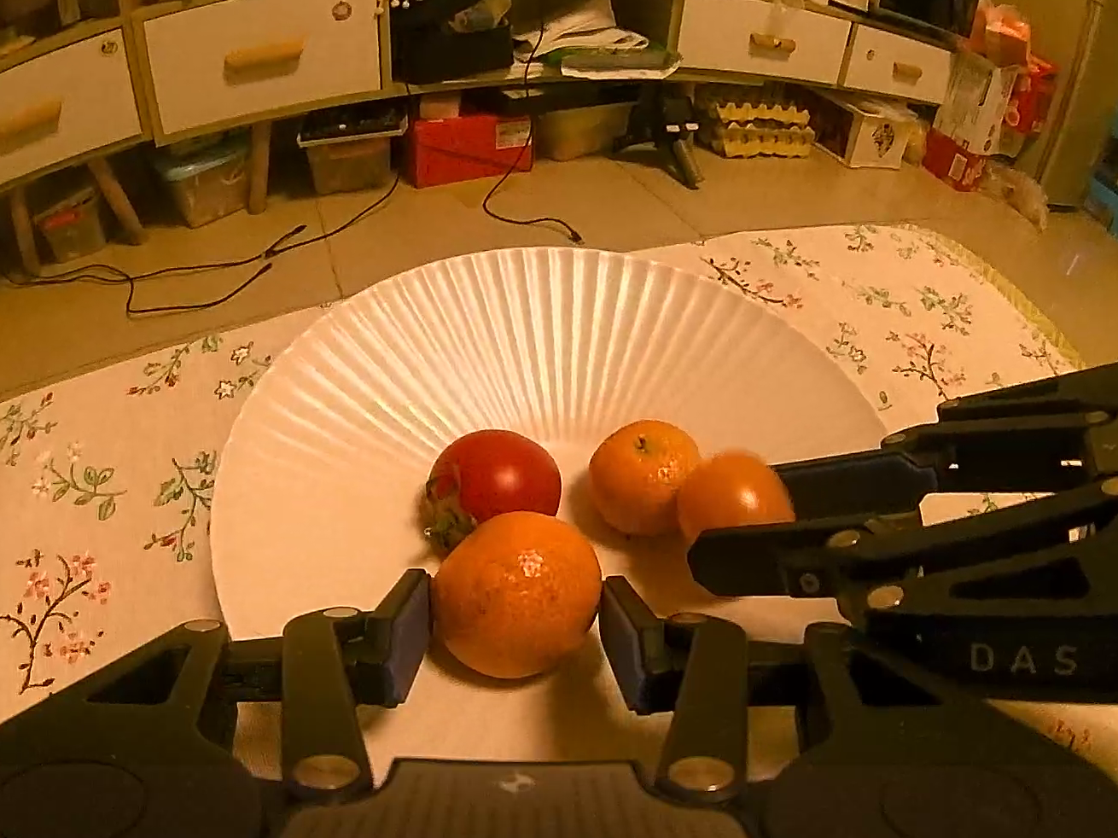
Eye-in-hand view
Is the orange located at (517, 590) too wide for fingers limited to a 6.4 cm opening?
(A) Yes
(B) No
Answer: (B) No
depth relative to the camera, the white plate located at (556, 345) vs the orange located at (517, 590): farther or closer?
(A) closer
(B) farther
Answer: (B) farther
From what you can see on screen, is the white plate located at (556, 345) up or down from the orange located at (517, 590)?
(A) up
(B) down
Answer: (A) up
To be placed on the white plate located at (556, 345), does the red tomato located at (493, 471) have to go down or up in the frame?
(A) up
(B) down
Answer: (A) up
